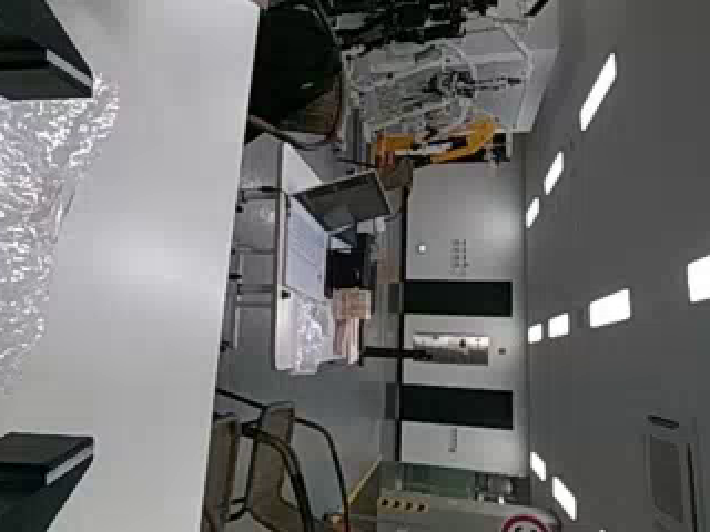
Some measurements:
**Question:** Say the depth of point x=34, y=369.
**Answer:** About 35.2 centimetres.

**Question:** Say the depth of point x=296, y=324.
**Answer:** About 130.0 centimetres.

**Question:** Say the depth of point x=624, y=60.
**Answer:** About 485.5 centimetres.

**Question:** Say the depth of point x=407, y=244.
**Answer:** About 889.8 centimetres.

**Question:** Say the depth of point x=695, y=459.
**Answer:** About 338.5 centimetres.

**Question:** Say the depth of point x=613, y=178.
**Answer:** About 509.2 centimetres.

